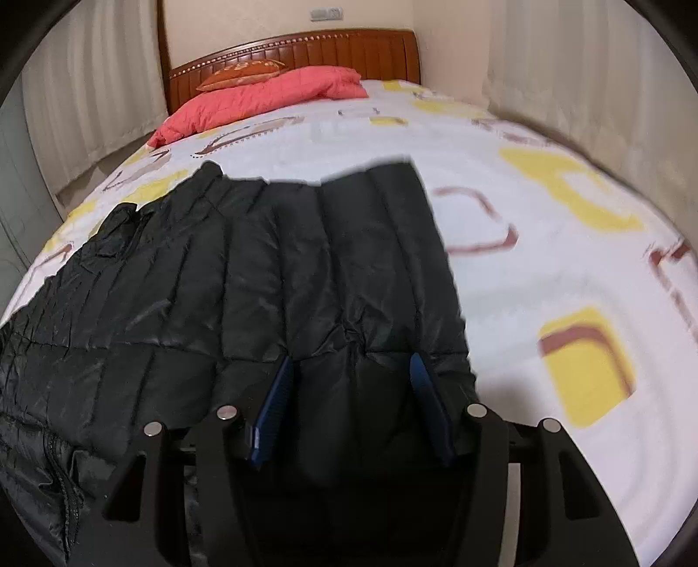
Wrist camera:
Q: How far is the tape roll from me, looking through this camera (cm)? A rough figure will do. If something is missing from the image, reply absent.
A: absent
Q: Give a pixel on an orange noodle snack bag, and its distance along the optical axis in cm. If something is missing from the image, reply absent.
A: absent
